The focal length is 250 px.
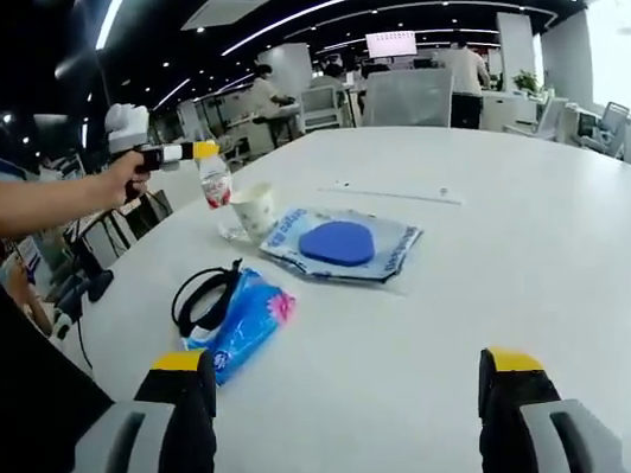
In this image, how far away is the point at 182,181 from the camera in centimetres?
196.3

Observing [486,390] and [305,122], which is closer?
[486,390]

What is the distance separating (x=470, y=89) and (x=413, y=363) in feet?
8.84

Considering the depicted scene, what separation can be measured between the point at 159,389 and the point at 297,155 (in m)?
0.84

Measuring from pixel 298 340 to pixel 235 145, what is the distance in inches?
189.17

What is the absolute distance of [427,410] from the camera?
0.15 m

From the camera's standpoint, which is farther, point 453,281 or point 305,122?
point 305,122

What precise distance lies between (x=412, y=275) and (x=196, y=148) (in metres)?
0.35

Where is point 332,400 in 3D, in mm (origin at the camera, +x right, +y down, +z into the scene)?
(11, 139, 181)

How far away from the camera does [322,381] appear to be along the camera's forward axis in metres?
0.20

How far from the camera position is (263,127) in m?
4.05

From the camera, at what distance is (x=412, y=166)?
21.25 inches

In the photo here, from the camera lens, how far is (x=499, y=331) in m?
0.18

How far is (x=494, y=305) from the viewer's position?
8.09 inches

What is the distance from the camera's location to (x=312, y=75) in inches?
189.59

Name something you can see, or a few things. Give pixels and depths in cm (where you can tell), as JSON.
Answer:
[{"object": "blue wipes pack", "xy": [242, 323], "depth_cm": 24.3}, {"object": "paper cup", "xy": [255, 209], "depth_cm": 37.1}, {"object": "long clear ruler", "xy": [397, 192]}]

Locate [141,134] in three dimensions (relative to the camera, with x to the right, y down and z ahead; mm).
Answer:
(-259, -149, 282)

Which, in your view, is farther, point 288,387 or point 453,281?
point 453,281
